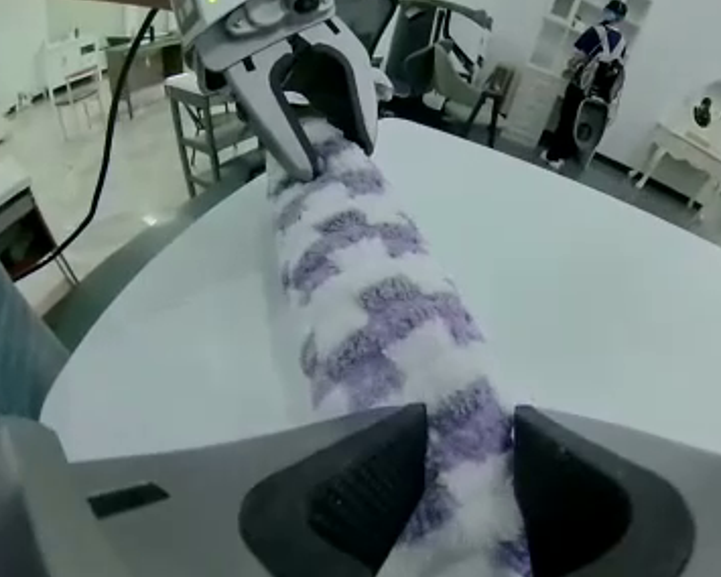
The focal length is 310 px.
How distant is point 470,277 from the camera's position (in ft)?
0.86

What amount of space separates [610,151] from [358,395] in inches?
196.43

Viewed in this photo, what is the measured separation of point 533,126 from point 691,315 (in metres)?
4.35

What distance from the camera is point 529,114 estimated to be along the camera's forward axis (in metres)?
3.36

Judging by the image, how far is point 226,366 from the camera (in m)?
0.21

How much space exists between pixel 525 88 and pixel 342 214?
4590 millimetres

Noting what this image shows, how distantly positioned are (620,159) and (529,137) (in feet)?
4.84

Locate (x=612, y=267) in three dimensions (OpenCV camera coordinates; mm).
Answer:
(287, -21, 273)

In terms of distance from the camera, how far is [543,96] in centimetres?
314.7

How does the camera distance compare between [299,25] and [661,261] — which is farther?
[661,261]

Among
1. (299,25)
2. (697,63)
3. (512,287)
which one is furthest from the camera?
(697,63)

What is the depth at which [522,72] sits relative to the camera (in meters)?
3.14

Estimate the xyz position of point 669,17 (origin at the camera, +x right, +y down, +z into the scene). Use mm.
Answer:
(3482, -3485, 1627)

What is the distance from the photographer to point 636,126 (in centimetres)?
269.0

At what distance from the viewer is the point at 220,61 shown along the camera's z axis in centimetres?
17.9

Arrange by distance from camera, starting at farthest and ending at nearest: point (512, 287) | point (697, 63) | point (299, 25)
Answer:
point (697, 63)
point (512, 287)
point (299, 25)

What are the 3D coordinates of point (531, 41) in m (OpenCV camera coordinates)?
(2.063, -3.428, 2.959)

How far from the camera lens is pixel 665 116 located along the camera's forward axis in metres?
2.38

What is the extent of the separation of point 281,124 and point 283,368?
0.539 feet

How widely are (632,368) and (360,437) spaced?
247 millimetres

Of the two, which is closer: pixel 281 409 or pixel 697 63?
pixel 281 409

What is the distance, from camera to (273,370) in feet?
0.70

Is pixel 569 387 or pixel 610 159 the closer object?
pixel 569 387
